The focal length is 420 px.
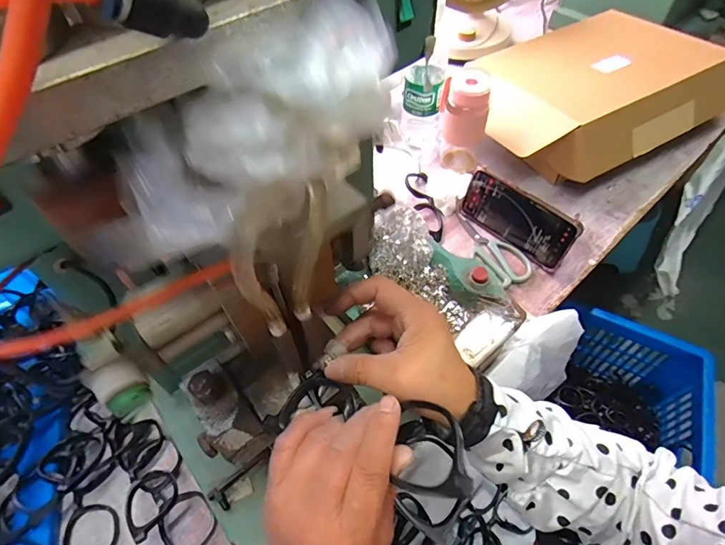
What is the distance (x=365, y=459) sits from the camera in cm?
22.2

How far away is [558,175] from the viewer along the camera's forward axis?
0.66 meters

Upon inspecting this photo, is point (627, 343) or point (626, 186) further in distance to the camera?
point (627, 343)

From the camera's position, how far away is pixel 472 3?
0.88m

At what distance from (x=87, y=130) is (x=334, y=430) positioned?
199mm

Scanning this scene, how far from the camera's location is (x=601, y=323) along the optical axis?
93.2 cm

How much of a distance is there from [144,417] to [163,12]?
18.67 inches

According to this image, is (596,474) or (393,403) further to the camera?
(596,474)

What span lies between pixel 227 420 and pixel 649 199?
0.69 metres

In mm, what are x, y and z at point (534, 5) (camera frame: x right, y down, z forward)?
(451, -697, 1092)

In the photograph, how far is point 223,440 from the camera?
281mm

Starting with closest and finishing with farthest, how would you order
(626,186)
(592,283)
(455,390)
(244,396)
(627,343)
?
(455,390) → (244,396) → (626,186) → (627,343) → (592,283)

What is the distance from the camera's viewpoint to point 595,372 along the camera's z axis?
42.25 inches

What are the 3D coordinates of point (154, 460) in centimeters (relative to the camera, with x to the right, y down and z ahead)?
(-21.8, 19.8, 45.3)

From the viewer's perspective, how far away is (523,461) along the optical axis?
0.28m

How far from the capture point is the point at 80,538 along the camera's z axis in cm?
41.3

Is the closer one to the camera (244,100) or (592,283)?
(244,100)

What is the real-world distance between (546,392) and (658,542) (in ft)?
1.04

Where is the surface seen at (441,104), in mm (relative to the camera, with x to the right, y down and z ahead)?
(123, -260, 650)

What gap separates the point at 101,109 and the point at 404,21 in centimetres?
22.6

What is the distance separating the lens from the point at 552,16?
0.99 m

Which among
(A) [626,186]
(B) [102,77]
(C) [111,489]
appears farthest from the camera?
(A) [626,186]

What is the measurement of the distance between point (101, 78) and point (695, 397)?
1.05 m
